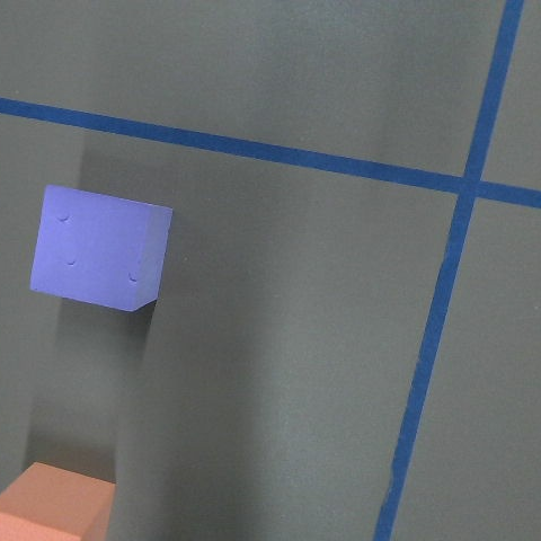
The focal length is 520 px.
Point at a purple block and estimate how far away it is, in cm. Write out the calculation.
Location: (100, 242)
Opposite edges: (89, 302), (110, 196)
Span in pixels = √((110 - 89)² + (302 - 196)²) = 108 px
Physical span ≈ 6.0 cm
Distance from the camera = focal length × physical span / span in pixels = 520 × 6.0 / 108 = 28.9 cm
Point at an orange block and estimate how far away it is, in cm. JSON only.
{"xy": [53, 504], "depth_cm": 32.5}
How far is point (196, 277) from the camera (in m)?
0.341
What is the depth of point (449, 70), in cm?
30.8
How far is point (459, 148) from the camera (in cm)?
31.1
